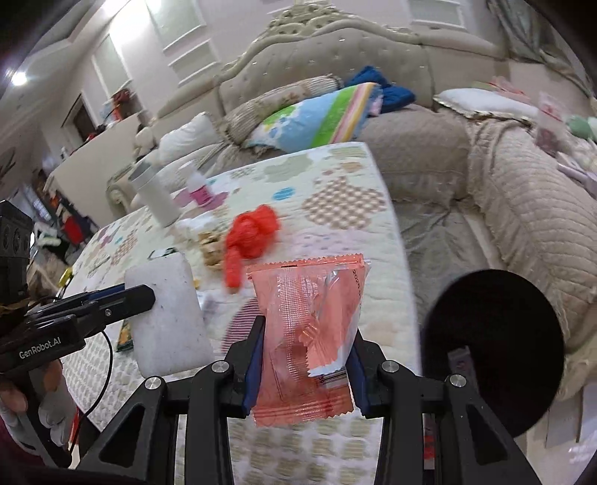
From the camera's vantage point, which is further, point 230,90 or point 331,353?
point 230,90

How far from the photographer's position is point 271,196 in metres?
0.418

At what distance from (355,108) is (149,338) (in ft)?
3.547

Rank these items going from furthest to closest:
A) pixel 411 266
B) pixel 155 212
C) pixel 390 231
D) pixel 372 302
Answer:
pixel 411 266 → pixel 155 212 → pixel 390 231 → pixel 372 302

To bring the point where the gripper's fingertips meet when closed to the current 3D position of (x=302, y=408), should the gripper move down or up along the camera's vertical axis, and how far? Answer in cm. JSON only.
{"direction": "down", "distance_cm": 3.0}

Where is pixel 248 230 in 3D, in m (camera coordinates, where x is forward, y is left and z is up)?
(0.292, 0.067, 0.046)

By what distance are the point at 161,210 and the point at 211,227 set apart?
0.670 feet

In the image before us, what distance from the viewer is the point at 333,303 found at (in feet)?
0.318

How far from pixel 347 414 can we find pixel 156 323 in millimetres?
163

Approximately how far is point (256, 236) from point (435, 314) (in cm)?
23.3

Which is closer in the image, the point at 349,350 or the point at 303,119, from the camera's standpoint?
the point at 349,350

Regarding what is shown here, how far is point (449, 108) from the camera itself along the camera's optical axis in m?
0.913

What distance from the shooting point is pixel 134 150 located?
156.3 cm

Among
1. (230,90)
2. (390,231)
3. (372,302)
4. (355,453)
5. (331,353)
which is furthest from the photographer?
(230,90)

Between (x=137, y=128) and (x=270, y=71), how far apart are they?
148.3 centimetres

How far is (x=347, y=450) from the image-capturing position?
13.6 centimetres

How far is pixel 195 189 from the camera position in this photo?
458 millimetres

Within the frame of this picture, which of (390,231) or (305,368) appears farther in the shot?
(390,231)

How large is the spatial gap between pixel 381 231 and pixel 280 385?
241mm

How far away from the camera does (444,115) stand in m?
0.922

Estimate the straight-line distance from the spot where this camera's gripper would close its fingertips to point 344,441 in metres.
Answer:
0.111

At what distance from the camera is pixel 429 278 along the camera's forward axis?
29.50 inches

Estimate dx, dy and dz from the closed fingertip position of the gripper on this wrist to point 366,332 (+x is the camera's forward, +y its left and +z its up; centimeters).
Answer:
(7.4, -6.1, -2.6)

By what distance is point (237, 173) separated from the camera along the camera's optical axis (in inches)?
21.84

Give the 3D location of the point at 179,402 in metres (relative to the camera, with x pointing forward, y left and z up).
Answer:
(0.061, 0.042, -0.047)

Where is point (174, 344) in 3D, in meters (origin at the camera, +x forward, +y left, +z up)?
(0.133, 0.085, -0.053)

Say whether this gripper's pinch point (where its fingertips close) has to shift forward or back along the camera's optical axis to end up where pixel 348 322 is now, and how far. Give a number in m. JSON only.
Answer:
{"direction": "back", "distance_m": 0.036}
